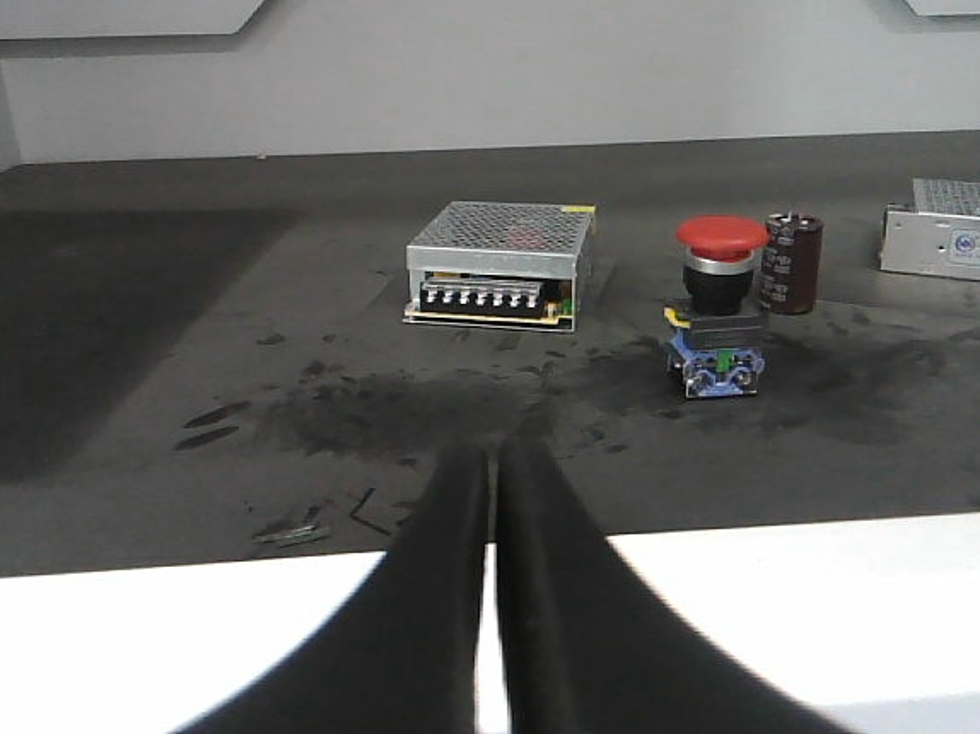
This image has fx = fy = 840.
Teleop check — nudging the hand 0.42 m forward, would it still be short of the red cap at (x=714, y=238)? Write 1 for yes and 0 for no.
0
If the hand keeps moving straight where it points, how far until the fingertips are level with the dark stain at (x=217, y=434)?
0.215 m.
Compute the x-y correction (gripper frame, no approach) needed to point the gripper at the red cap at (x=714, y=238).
0.098 m to the right and 0.042 m down.
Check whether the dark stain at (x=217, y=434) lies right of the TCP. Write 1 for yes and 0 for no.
0
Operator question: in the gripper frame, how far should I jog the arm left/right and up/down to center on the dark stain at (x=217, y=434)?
0.115 m to the left and 0.121 m down.
